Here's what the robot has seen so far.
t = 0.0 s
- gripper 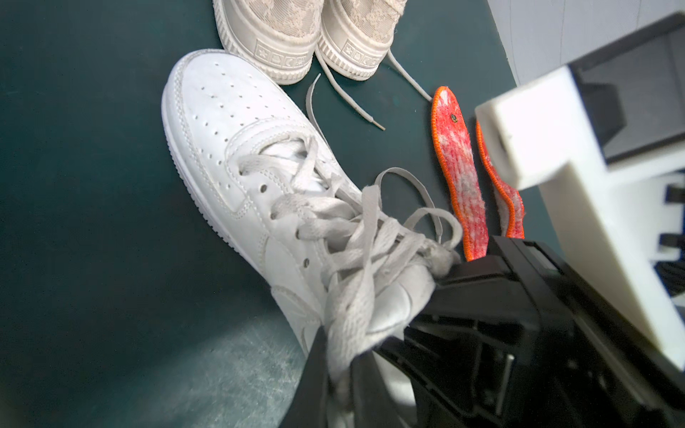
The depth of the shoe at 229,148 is 0.138 m.
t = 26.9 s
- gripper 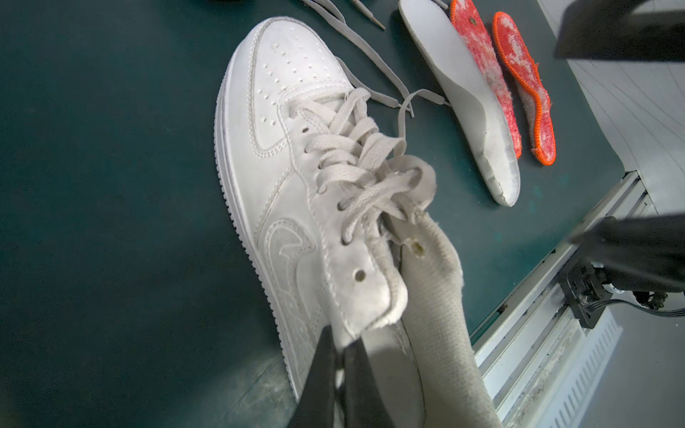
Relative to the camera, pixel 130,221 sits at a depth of 0.139 m.
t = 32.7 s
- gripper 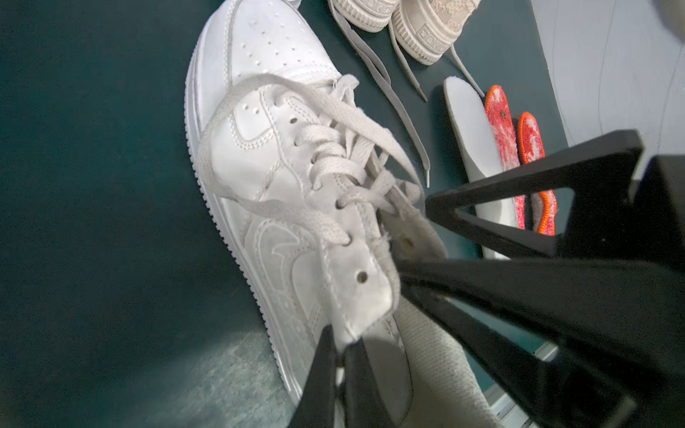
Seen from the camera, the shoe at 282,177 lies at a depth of 0.110 m.
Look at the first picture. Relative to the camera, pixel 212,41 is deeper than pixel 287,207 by 0.067 m.
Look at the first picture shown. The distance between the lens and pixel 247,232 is 0.130 m.
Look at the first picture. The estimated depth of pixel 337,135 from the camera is 0.228 m.
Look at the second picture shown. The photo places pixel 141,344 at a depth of 0.130 m.
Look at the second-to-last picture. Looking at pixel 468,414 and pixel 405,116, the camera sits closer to pixel 468,414.
